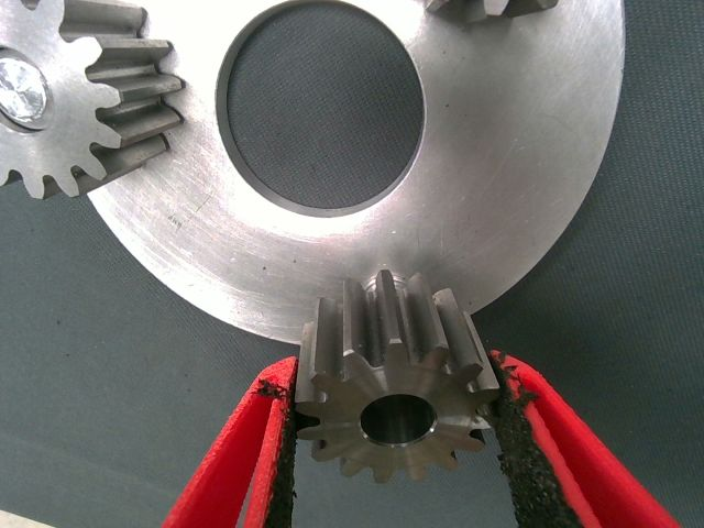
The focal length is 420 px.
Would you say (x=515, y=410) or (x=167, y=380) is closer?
(x=515, y=410)

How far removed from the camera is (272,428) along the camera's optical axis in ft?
0.24

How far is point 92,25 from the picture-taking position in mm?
80

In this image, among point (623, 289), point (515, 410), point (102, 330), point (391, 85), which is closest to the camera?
point (515, 410)

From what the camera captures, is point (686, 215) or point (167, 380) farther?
point (167, 380)

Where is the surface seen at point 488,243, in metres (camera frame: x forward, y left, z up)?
(0.116, -0.036, 0.004)

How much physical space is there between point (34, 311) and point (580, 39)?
0.18m

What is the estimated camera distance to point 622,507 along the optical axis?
0.06 meters

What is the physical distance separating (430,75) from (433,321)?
58 millimetres

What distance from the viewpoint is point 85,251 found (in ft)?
0.43

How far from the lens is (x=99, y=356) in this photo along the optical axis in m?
0.15

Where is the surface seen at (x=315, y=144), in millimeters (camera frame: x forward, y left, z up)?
(108, 11, 29)

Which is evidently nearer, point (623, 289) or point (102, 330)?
point (623, 289)

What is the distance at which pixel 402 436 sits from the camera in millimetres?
89

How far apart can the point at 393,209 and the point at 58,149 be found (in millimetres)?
76

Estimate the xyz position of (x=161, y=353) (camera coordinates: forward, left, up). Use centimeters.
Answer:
(14.8, 7.0, -3.4)

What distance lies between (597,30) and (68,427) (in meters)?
0.22

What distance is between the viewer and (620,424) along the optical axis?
148 mm

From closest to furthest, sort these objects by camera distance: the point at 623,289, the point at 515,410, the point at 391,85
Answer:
the point at 515,410 → the point at 391,85 → the point at 623,289

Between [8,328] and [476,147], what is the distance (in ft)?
0.56

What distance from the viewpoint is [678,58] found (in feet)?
0.31

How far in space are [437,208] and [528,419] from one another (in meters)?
0.06

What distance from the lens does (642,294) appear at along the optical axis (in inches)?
4.90
